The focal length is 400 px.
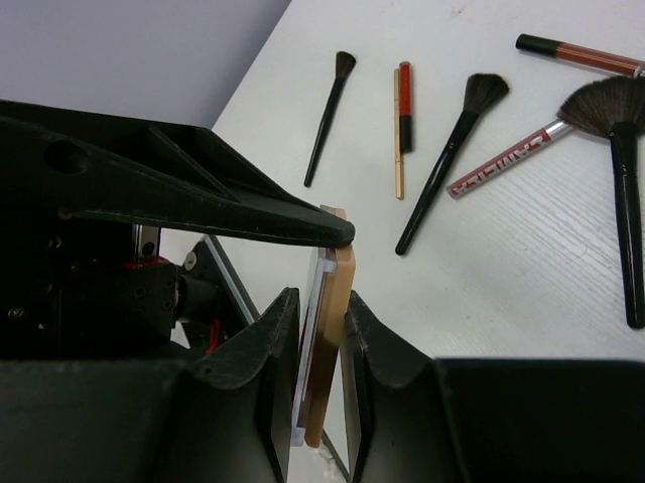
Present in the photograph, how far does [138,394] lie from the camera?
0.032 m

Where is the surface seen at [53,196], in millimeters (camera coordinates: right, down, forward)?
(-66, -11, 97)

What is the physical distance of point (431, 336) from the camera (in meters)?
0.360

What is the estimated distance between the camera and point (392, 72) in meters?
0.448

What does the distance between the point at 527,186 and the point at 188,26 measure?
0.539 m

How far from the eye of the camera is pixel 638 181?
0.934ft

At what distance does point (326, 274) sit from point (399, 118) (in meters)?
0.345

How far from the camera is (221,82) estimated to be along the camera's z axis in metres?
0.682

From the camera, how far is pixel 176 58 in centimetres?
62.2

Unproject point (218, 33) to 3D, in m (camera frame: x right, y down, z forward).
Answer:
(-0.161, -0.330, 0.629)

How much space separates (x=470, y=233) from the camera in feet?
1.169

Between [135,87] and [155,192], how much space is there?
61.2 cm

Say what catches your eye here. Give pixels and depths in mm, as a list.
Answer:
- fan brush (620, 182): 284 mm
- palette (338, 292): 114 mm
- dark red lip gloss (579, 52): 318 mm
- red tube (509, 156): 339 mm

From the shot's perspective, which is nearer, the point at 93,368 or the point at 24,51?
the point at 93,368

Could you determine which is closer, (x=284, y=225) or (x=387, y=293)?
(x=284, y=225)

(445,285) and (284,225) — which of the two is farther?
(445,285)

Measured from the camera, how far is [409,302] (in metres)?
0.380

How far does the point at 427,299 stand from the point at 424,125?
17.8 centimetres
